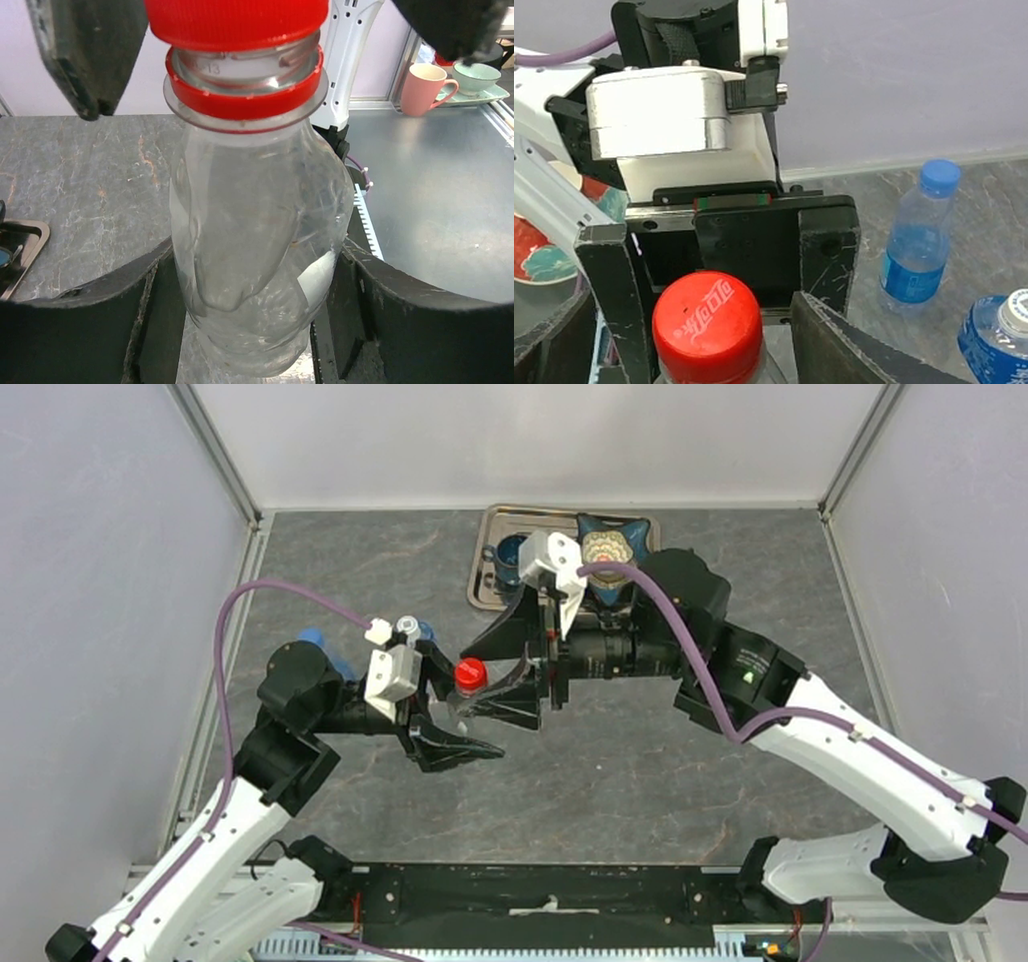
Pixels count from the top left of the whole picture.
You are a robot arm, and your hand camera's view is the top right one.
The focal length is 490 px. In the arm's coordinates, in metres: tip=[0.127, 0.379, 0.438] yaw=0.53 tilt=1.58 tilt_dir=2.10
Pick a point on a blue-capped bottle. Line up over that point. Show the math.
Blue-capped bottle: pixel (915, 249)
Where the gripper would land: (693, 306)
Gap right in the picture ~ 0.184 m
Gap up in the picture ~ 0.227 m
Picture right, in the arm's axes = (cos(yaw), sin(yaw)) = (cos(0.53), sin(0.53)) = (0.863, 0.506)
Picture up, in the arm's axes = (-sin(yaw), cos(yaw)) = (-0.506, 0.863)
Move = gap right * picture right + gap up * picture up = 0.184 * (0.863, 0.506) + 0.227 * (-0.506, 0.863) = (0.044, 0.289) m
Goal = tip + move = (0.127, 0.379) + (0.044, 0.289) = (0.171, 0.668) m
Length of the move = sqrt(0.044**2 + 0.289**2) = 0.292 m
Lined up already (within 0.02 m)? 0.292 >= 0.02, so no
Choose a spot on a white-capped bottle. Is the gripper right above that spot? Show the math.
White-capped bottle: pixel (1007, 336)
Where the gripper would land: (693, 306)
Gap right in the picture ~ 0.208 m
Gap up in the picture ~ 0.101 m (measured in the arm's xy plane; from this camera angle, the point appears below the landing spot)
Picture right, in the arm's axes = (cos(yaw), sin(yaw)) = (cos(0.53), sin(0.53)) = (0.863, 0.506)
Picture up, in the arm's axes = (-sin(yaw), cos(yaw)) = (-0.506, 0.863)
Move = gap right * picture right + gap up * picture up = 0.208 * (0.863, 0.506) + 0.101 * (-0.506, 0.863) = (0.128, 0.192) m
Goal = tip + move = (0.127, 0.379) + (0.128, 0.192) = (0.255, 0.571) m
Length of the move = sqrt(0.128**2 + 0.192**2) = 0.231 m
Lined up (within 0.02 m)? 0.231 >= 0.02, so no
